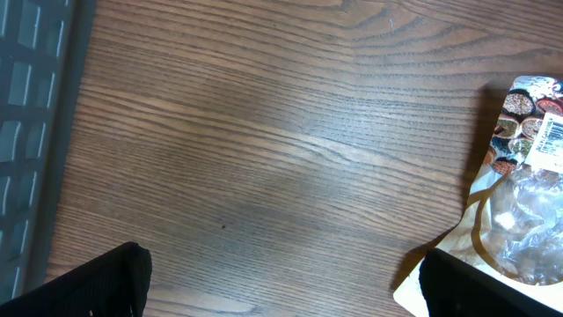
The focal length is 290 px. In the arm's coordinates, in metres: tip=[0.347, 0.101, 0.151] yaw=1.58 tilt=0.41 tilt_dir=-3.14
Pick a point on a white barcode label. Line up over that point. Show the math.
White barcode label: at (544, 158)
Where the gripper would land: (280, 189)
Gap right in the picture: about 0.189 m
Gap up in the picture: about 0.032 m
Picture right, in the arm's axes = (cos(yaw), sin(yaw)) = (cos(1.58), sin(1.58)) = (-0.009, 1.000)
Picture up, in the arm's axes = (-sin(yaw), cos(yaw)) = (-1.000, -0.009)
Move = gap right * picture right + gap up * picture up = 0.189 * (-0.009, 1.000) + 0.032 * (-1.000, -0.009) = (-0.034, 0.189) m
Goal = tip + move = (0.347, 0.101) + (-0.034, 0.189) = (0.313, 0.290) m
Length of the move = sqrt((-0.034)^2 + 0.189^2) = 0.192 m
Already lined up (within 0.02 m)? 0.192 >= 0.02, so no
